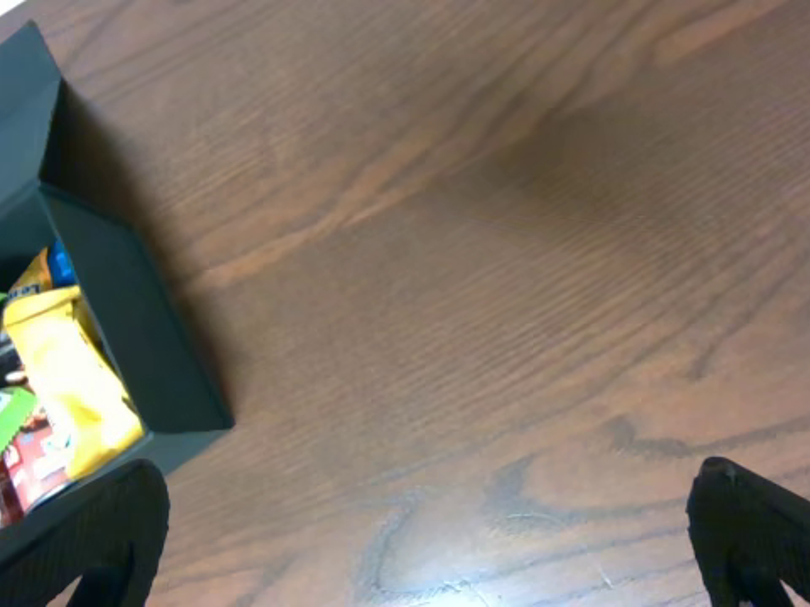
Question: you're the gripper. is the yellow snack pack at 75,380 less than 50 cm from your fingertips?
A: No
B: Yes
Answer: B

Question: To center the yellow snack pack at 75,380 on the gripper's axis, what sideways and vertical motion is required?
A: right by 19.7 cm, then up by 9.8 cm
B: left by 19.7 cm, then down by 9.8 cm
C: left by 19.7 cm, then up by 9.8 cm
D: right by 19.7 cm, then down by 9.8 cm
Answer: B

